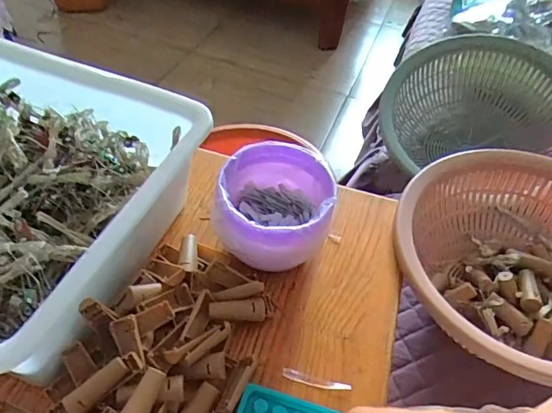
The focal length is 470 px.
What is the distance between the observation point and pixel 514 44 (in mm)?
693

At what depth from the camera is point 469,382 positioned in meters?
0.505

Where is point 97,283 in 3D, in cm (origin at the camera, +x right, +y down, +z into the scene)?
(-14.8, 6.4, 39.3)

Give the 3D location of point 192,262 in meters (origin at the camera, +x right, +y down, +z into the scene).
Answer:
(-0.078, 0.052, 0.445)

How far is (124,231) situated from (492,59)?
602 millimetres

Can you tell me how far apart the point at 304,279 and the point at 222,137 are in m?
0.501

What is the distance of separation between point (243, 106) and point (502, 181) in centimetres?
118.9

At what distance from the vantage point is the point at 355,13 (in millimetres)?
1820

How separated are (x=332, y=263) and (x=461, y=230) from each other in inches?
9.40

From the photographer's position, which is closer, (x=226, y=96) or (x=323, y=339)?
(x=323, y=339)

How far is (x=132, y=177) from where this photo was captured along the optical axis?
43.6 centimetres

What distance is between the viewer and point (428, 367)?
0.531 meters

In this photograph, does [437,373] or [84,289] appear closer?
[84,289]

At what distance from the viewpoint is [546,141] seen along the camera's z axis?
767 millimetres

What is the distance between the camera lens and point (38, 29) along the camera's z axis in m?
1.619

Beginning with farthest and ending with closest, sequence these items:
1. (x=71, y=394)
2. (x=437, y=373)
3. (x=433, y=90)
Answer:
(x=433, y=90)
(x=437, y=373)
(x=71, y=394)

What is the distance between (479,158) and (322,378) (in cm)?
33.5

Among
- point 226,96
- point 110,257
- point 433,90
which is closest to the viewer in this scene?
point 110,257

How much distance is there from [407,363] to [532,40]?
0.601m

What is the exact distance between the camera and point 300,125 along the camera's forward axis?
171.6 centimetres

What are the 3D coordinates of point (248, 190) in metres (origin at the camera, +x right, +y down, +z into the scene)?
(-0.028, -0.016, 0.486)

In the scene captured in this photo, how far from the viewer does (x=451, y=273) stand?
0.591 metres

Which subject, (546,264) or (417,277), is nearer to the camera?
(417,277)
